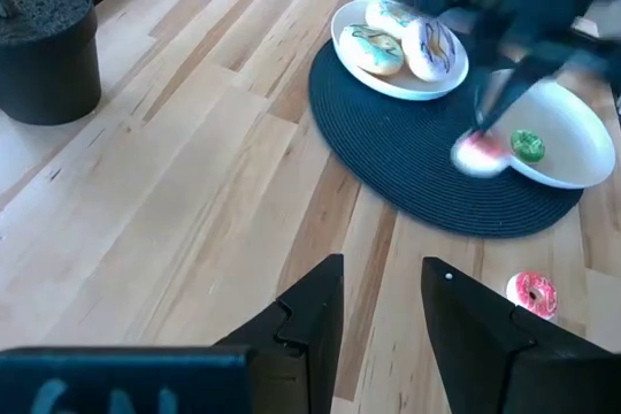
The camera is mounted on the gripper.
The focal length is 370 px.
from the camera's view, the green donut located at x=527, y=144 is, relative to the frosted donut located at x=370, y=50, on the right.
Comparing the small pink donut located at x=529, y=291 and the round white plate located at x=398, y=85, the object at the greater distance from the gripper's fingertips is the round white plate.
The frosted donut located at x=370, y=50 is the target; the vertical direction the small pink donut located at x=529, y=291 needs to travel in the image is up.
